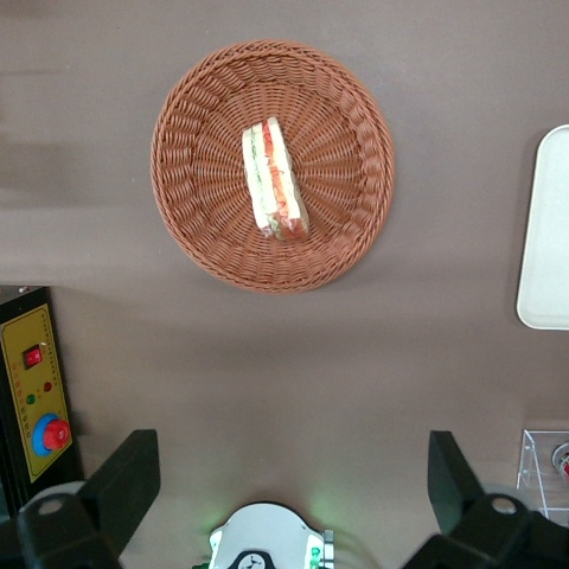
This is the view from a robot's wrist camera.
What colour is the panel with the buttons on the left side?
The panel is yellow.
how far away is the sandwich seen at (275,179) from the basket seen at (198,215)
Tell me briefly.
Somewhere around 15.0 cm.
For this photo, is the sandwich seen at (275,179) or the basket seen at (198,215) closer to the camera? Tell me briefly.
That would be the sandwich.
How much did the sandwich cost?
The photo doesn't show a price, so I can't tell what it cost.
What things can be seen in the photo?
A woven basket, wrapped sandwich, white tray, control panel, clear box, white device and gripper fingers
Does the basket seen at (198,215) measure wider than 70 cm across? (Y/N)
N
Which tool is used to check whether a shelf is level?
A spirit level
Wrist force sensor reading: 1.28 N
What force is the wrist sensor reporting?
1.28 N
